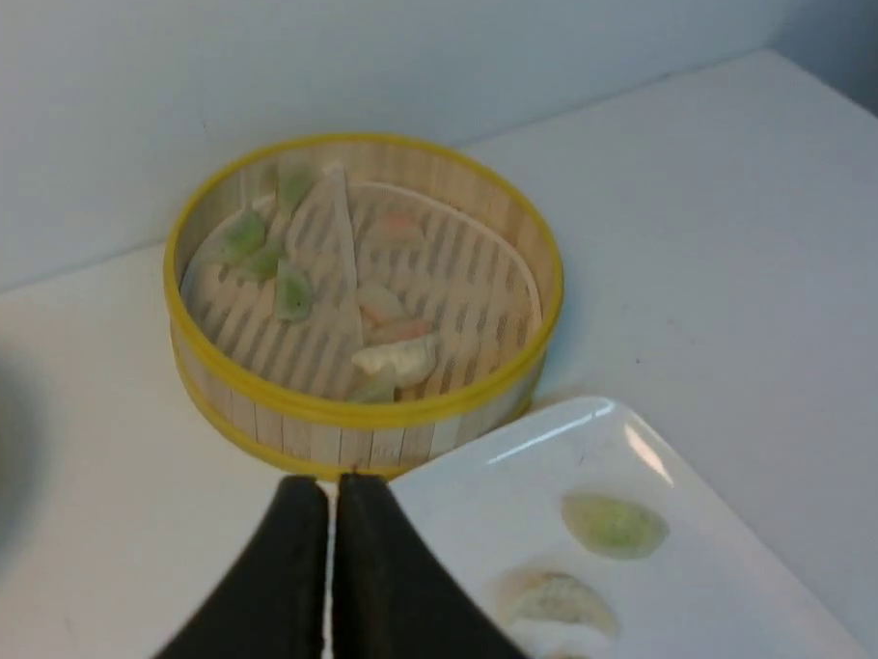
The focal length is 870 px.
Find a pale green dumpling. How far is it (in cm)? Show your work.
Location: (617, 530)
Edge pixels: (561, 515), (663, 540)
Size in pixels = √((663 - 561)² + (540 - 515)²) = 105 px
Actual size ≈ 6.0 cm
Distance from the camera = focal length × actual size / size in pixels = 870 × 6.0 / 105 = 49.7 cm
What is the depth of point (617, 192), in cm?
73.1
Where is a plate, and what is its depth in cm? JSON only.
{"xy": [708, 599], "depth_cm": 49.1}
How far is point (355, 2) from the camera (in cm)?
60.1
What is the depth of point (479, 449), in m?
0.532
